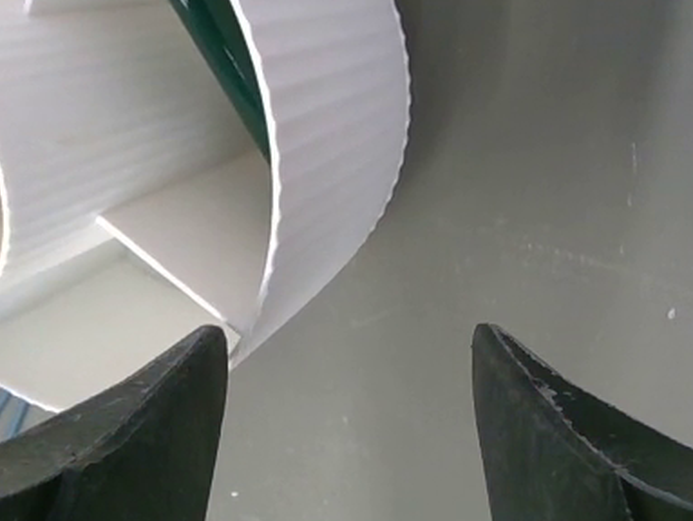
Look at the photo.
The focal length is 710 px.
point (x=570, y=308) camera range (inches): 8.5
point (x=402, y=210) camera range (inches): 9.1
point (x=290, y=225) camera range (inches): 5.5
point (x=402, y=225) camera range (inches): 9.1
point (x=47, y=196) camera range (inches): 5.4
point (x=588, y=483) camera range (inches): 3.0
